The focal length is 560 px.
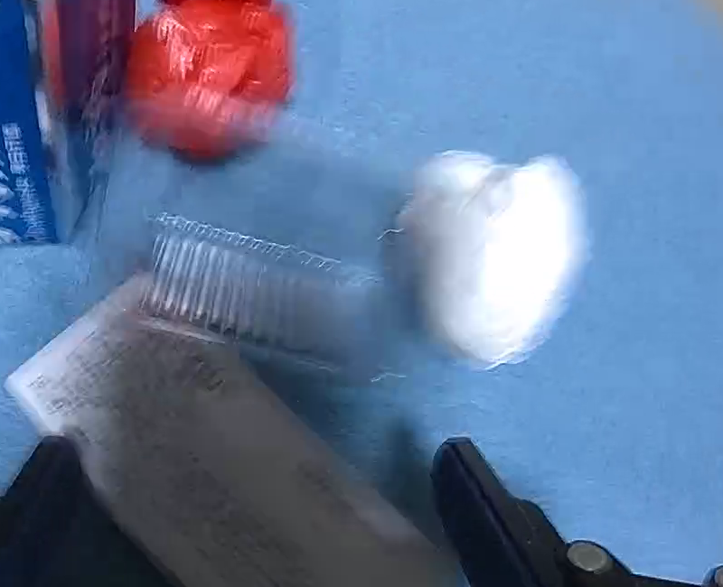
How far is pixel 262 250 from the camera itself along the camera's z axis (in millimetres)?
169

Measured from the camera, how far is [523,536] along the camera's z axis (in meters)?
0.085

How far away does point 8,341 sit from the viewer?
0.136 metres

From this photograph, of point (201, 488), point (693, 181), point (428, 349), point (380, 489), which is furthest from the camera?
point (693, 181)

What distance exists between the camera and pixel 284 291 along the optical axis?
16.6 centimetres

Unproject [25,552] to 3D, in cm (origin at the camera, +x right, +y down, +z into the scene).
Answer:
(-5.3, 4.3, 7.1)

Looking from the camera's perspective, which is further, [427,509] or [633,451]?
[633,451]

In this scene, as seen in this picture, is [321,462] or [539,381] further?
[539,381]

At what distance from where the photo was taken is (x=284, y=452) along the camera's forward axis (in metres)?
0.129

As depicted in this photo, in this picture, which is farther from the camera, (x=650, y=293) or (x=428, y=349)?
(x=650, y=293)

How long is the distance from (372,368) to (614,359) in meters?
0.093

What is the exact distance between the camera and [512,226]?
140mm

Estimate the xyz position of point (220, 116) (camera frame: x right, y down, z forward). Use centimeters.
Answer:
(-3.8, -5.0, 14.5)

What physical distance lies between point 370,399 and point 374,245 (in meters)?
0.051

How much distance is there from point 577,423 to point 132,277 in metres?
0.149

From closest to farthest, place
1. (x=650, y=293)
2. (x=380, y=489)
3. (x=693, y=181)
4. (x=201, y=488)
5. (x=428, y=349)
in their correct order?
(x=201, y=488)
(x=380, y=489)
(x=428, y=349)
(x=650, y=293)
(x=693, y=181)

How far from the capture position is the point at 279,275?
16.7 cm

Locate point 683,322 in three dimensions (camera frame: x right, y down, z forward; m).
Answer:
(0.137, 0.011, 0.206)

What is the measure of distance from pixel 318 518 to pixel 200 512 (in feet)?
0.092

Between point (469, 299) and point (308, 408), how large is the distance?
0.053 m

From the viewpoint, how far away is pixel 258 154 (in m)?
0.185

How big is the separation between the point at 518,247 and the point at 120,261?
11.4 centimetres

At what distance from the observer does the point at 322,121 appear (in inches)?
7.81
